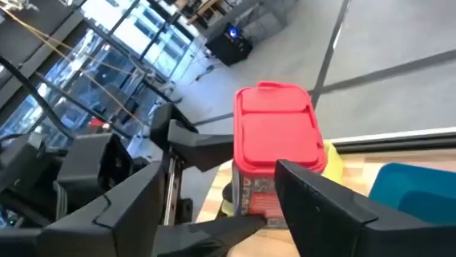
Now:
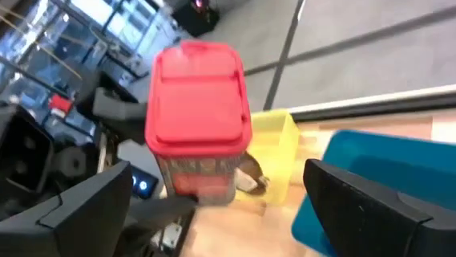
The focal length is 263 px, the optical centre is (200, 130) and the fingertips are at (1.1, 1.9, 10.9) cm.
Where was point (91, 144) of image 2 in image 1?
[162, 167]
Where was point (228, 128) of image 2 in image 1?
[307, 153]
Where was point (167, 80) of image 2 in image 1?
[248, 113]
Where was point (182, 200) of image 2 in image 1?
[254, 221]
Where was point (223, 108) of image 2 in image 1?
[300, 136]
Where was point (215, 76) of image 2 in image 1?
[291, 110]
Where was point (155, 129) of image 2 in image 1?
[242, 152]
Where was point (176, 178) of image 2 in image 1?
[254, 197]
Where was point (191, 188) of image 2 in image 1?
[262, 209]
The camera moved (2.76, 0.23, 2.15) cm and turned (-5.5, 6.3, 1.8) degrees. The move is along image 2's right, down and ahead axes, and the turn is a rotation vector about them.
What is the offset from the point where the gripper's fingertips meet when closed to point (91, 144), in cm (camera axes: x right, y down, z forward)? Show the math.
In image 1: (162, 167)
Lens distortion: small
Without the rotation = (162, 167) rotated by (5.5, -6.3, -1.8) degrees = (133, 144)
Disparity in x = 133 - 91 = 42 px
Pixels from centre = 133 - 200 = -67 px
Depth = (focal length * move right - pixels from centre * move ahead) / disparity = (263 * 2.76 - (-67) * 2.15) / 42 = (725.88 - (-144.05)) / 42 = 869.93 / 42 = 20.7 cm
Right of the camera = (x - centre x) * depth / focal length = (91 - 200) * 20.7 / 263 = -8.6 cm
Down from the camera = (y - centre y) * depth / focal length = (144 - 130) * 20.7 / 263 = 1.1 cm
Offset = (right, down, depth) - fingertips = (-8.6, 1.1, 20.7) - (1.1, 1.9, 10.9) = (-9.7, -0.8, 9.8) cm
Between the fingers? no
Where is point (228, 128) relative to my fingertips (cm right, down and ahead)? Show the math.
In image 1: (307, 153)
Lens distortion: small
Without the rotation = (307, 153) rotated by (5.5, -6.3, -1.8) degrees = (275, 125)
Disparity in x = 275 - 228 = 47 px
Pixels from centre = 275 - 200 = 75 px
Depth = (focal length * move right - pixels from centre * move ahead) / disparity = (263 * 2.76 - 75 * 2.15) / 47 = (725.88 - 161.25) / 47 = 564.63 / 47 = 12.0 cm
Right of the camera = (x - centre x) * depth / focal length = (228 - 200) * 12.0 / 263 = 1.3 cm
Down from the camera = (y - centre y) * depth / focal length = (128 - 130) * 12.0 / 263 = -0.1 cm
Offset = (right, down, depth) - fingertips = (1.3, -0.1, 12.0) - (1.1, 1.9, 10.9) = (0.2, -2.0, 1.1) cm
Between the fingers? no
